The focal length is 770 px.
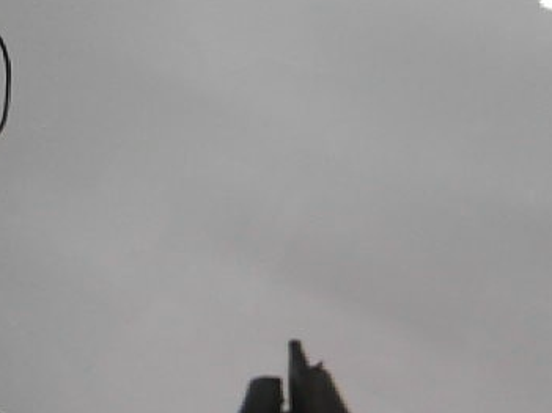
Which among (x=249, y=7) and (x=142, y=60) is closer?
(x=249, y=7)

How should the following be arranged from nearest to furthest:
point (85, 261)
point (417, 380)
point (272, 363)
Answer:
point (417, 380) < point (272, 363) < point (85, 261)

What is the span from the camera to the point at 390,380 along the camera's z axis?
1.133 feet

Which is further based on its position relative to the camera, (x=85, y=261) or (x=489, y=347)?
(x=85, y=261)

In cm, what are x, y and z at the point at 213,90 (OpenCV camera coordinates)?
(-2.8, -5.2, 35.0)

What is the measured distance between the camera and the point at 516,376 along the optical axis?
0.32 metres

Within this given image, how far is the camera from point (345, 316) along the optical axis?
0.35m

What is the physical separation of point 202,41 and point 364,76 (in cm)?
7.6

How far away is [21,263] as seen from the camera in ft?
1.36

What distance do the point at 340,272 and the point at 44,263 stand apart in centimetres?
16.3

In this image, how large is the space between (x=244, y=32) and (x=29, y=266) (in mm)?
176

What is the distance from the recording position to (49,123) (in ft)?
1.27

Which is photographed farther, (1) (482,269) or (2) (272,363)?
(2) (272,363)

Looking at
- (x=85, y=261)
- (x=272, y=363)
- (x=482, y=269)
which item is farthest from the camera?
(x=85, y=261)

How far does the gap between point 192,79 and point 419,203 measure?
0.382 ft

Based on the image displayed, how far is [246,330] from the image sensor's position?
1.209ft

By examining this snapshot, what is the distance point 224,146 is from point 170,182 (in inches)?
1.35

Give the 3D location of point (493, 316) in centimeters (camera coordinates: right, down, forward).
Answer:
(9.0, 4.6, 32.1)

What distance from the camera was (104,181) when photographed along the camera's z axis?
38.3 centimetres

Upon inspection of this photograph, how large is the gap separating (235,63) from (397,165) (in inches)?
3.34

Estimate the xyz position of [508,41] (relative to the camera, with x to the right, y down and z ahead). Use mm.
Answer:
(89, -63, 298)

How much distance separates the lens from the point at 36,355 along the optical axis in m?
0.42

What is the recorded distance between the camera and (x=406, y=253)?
33.0 cm
